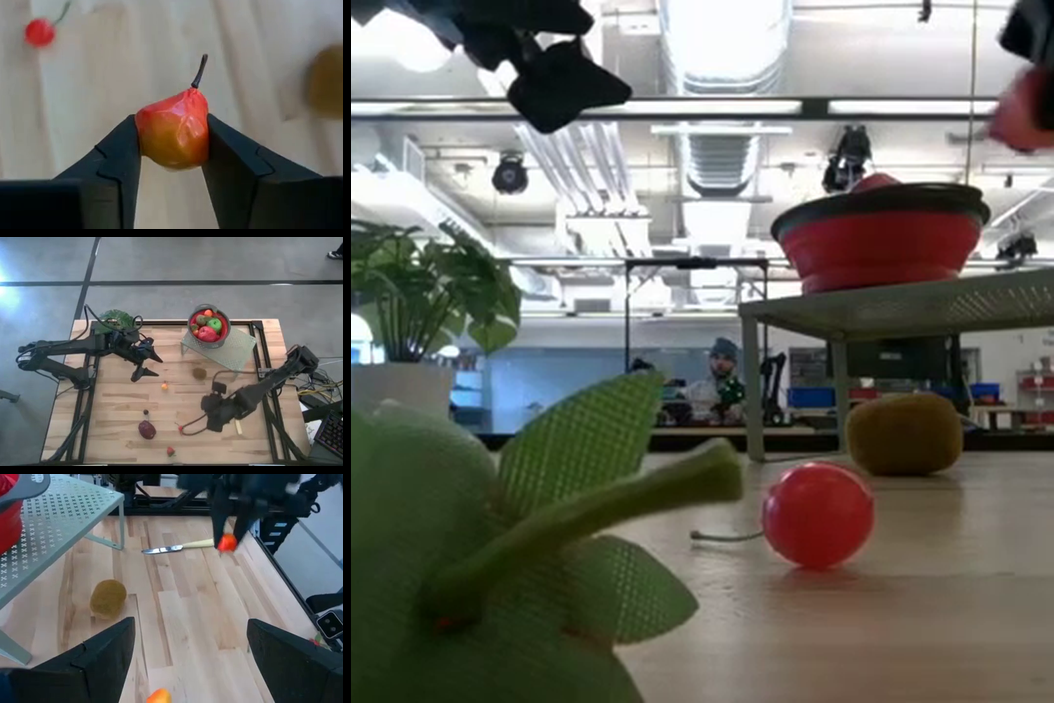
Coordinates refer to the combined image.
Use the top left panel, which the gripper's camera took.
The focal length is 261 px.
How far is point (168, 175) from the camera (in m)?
0.23
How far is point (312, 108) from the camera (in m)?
0.26
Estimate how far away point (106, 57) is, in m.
0.24
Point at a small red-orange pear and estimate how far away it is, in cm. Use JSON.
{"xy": [173, 128], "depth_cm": 8.6}
